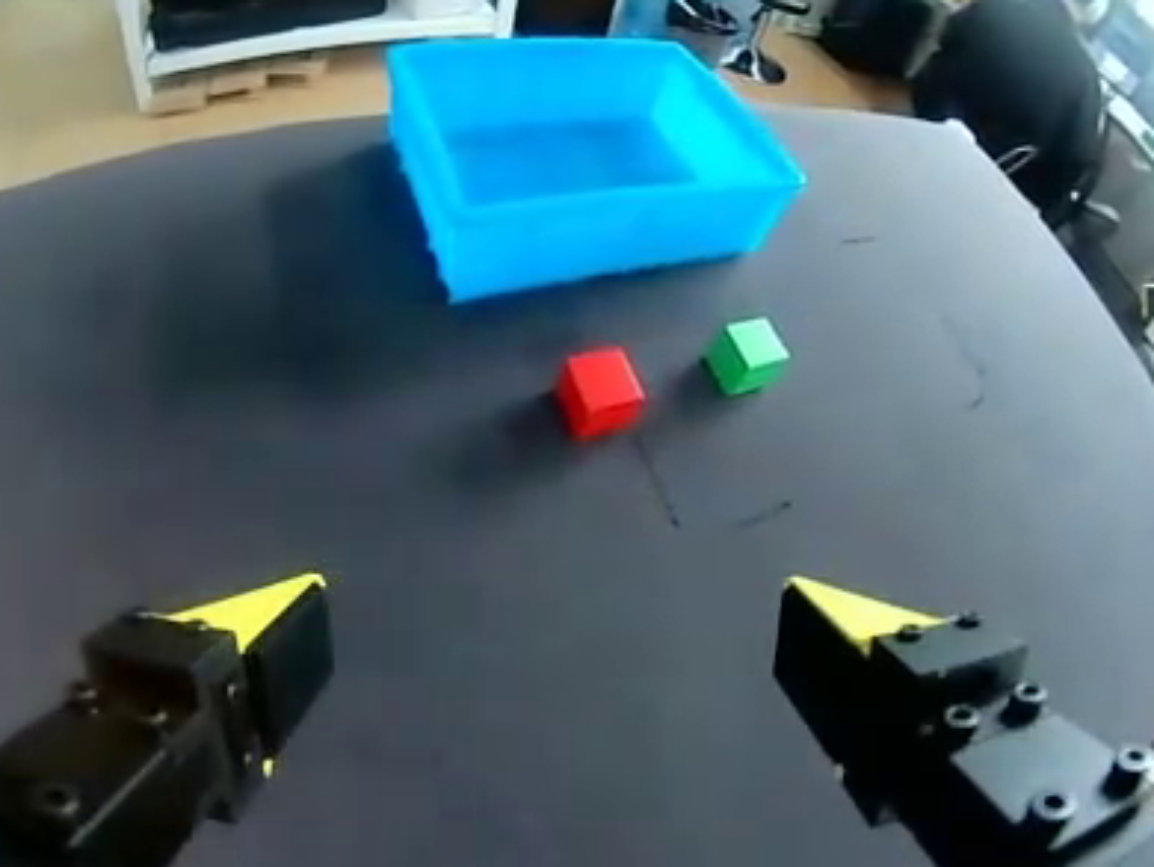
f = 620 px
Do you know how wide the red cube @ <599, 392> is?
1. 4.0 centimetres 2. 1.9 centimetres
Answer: 1
